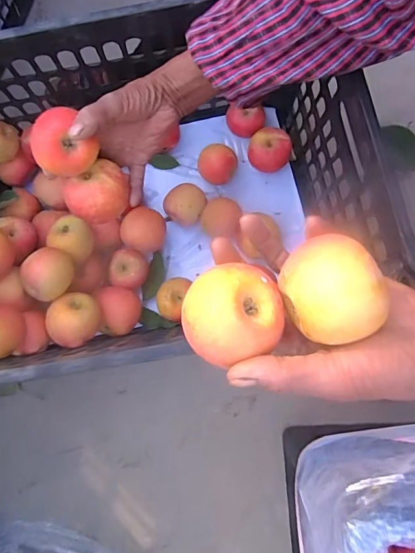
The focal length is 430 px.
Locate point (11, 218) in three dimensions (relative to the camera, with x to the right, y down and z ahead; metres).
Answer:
(-0.262, -0.080, 0.553)

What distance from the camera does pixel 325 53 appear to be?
0.340 meters

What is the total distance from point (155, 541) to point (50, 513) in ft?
0.456

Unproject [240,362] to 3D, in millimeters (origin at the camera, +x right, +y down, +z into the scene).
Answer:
(17, 44, 253)

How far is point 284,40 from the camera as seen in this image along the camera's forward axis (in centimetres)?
33.4

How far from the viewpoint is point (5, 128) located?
0.529 meters

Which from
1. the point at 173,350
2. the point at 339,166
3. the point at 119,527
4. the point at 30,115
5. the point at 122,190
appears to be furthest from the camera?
the point at 119,527

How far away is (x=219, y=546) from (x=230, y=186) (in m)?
0.464

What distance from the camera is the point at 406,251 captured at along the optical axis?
37.5 cm

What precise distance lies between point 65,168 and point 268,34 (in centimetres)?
21.5

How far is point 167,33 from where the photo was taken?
0.429m

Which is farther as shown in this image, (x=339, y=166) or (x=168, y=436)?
(x=168, y=436)

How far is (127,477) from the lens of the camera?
24.66 inches

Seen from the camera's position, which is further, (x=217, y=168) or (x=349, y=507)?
(x=217, y=168)

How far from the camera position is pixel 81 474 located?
0.625 m

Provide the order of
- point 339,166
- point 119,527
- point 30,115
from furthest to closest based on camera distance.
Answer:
1. point 119,527
2. point 30,115
3. point 339,166

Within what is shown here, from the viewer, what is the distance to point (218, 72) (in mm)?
356

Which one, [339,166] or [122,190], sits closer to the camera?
[122,190]

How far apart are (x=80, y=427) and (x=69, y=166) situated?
398 mm

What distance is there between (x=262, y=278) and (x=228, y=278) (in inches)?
0.85

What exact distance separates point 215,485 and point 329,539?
0.851 ft

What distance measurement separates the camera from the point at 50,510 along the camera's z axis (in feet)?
2.007

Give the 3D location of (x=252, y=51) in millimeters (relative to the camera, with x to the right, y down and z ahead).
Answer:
(39, -196, 346)
